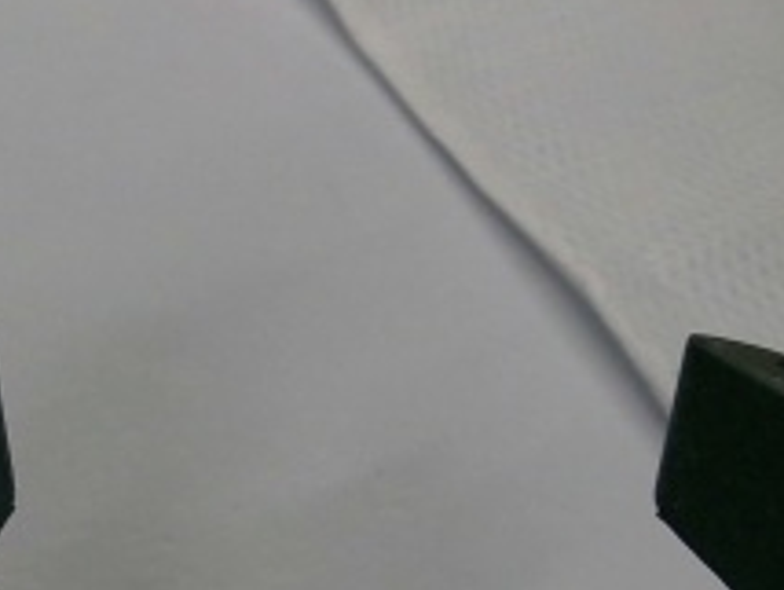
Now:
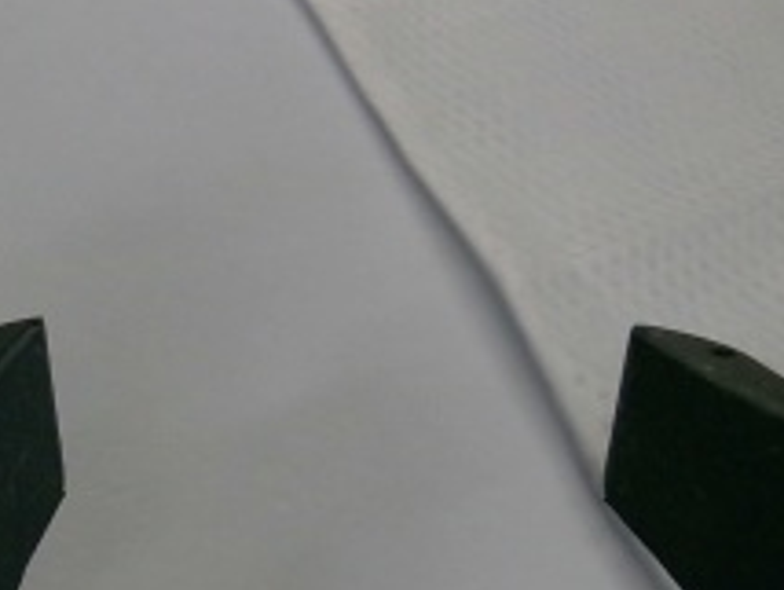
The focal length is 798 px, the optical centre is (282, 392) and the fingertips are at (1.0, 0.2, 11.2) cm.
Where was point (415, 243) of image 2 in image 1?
[496, 261]
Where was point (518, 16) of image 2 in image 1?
[565, 51]
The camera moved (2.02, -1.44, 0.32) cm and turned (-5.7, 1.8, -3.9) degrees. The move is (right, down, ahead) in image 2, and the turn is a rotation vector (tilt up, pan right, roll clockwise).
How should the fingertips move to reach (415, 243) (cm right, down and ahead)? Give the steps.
Same point in image 1: (496, 261)
Lens distortion: small
Corrected for the turn = (496, 261) rotated by (5.7, -1.8, 3.9) degrees = (485, 194)
Disparity in x = 485 − 415 = 70 px
Pixels from centre = 485 − 282 = 203 px
Depth = (focal length × move right − pixels from centre × move ahead) / disparity = (798 × 2.02 − 203 × 0.32) / 70 = (1611.96 − 64.96) / 70 = 1547 / 70 = 22.1 cm
Right of the camera = (x − centre x) × depth / focal length = (415 − 282) × 22.1 / 798 = 3.7 cm
Down from the camera = (y − centre y) × depth / focal length = (243 − 392) × 22.1 / 798 = -4.1 cm
From the fingertips = (right, down, depth) − fingertips = (3.7, -4.1, 22.1) − (1.0, 0.2, 11.2) = (2.7, -4.3, 10.9) cm
Between the fingers? no
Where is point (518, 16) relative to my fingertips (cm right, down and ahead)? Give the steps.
Same point in image 1: (565, 51)
Lens distortion: small
Corrected for the turn = (565, 51) rotated by (5.7, -1.8, 3.9) degrees = (576, -22)
Disparity in x = 576 − 518 = 58 px
Pixels from centre = 576 − 282 = 294 px
Depth = (focal length × move right − pixels from centre × move ahead) / disparity = (798 × 2.02 − 294 × 0.32) / 58 = (1611.96 − 94.08) / 58 = 1517.88 / 58 = 26.2 cm
Right of the camera ≈ 7.8 cm
Down from the camera ≈ -12.5 cm
From the fingertips = (right, down, depth) − fingertips = (7.8, -12.5, 26.2) − (1.0, 0.2, 11.2) = (6.8, -12.7, 15.0) cm
Between the fingers? no
